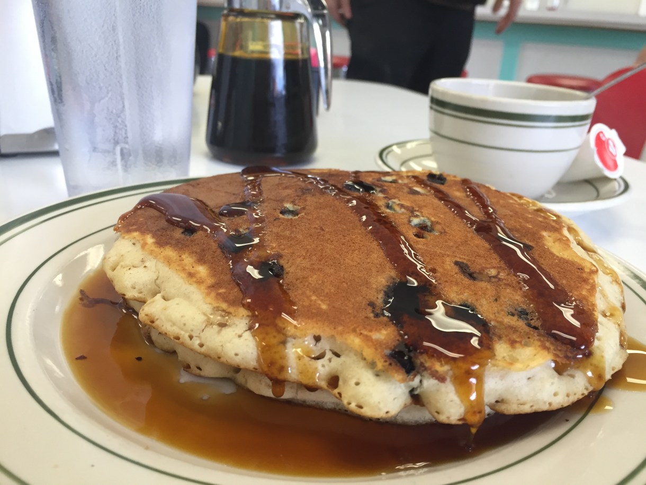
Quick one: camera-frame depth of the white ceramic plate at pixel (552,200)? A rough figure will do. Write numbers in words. Forty centimetres.
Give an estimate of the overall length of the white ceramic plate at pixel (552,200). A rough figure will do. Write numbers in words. Fourteen centimetres.
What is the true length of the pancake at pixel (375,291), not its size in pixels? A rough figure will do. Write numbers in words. Eighteen centimetres.
